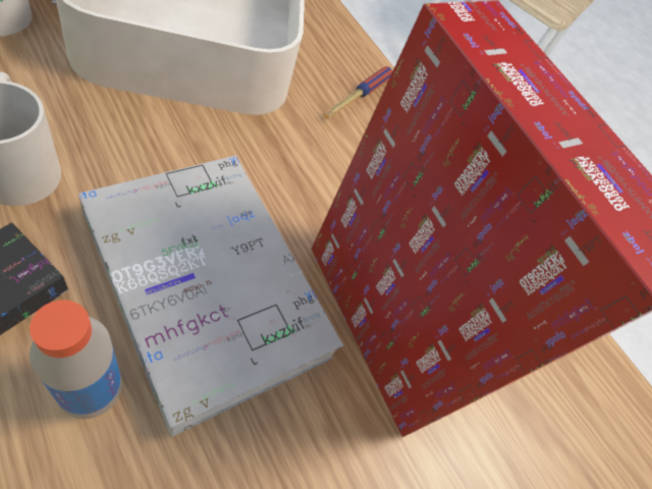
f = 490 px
distance from camera to the book at (x=206, y=288) - 0.41 m
estimated depth of pixel (x=589, y=384) - 0.50 m
the book at (x=206, y=288) → the bottle at (x=74, y=359) length - 0.14 m
pixel (x=5, y=129) camera distance - 0.45 m
nearer to lens (pixel (x=107, y=362) / pixel (x=43, y=147)) - pixel (x=107, y=362)
